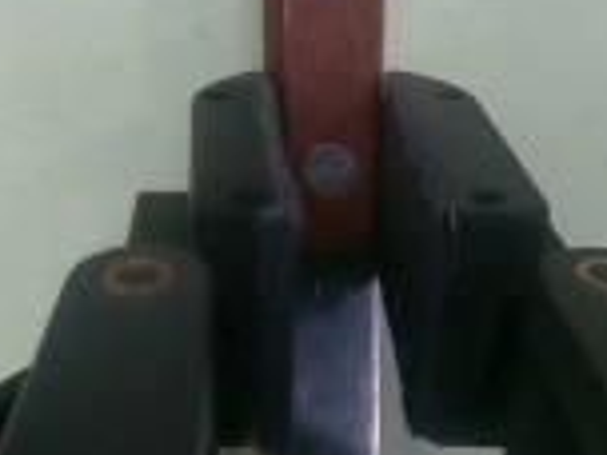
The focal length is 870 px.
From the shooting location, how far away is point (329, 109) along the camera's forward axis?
0.327ft

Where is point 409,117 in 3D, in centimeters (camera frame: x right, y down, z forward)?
(1.2, -1.2, 9.6)

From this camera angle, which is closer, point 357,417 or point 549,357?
point 549,357

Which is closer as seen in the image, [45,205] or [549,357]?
[549,357]

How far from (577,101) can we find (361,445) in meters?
0.060

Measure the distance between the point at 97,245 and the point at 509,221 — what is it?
0.057 metres

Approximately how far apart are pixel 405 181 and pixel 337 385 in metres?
0.025

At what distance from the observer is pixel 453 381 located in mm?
86

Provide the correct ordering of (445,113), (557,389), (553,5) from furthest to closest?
(553,5) → (445,113) → (557,389)

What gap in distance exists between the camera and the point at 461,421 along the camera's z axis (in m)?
0.088

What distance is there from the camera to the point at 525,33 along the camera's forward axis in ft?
0.408

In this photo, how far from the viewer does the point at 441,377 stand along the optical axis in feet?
0.281

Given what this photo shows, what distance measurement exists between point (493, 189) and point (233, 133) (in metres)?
0.028

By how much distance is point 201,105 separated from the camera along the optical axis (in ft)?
0.323

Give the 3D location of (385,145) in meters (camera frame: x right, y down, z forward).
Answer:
(0.009, -0.009, 0.099)

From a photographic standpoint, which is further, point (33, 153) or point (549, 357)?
point (33, 153)

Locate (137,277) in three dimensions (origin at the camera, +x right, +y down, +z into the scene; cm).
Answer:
(-1.5, 0.5, 8.0)

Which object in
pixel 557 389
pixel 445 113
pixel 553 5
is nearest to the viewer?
pixel 557 389

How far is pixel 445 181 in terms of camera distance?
0.277 ft

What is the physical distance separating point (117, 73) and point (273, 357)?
50 mm

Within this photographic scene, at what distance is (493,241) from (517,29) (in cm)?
5.4

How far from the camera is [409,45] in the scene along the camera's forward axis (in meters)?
0.121

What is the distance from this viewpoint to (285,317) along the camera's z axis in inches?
3.28
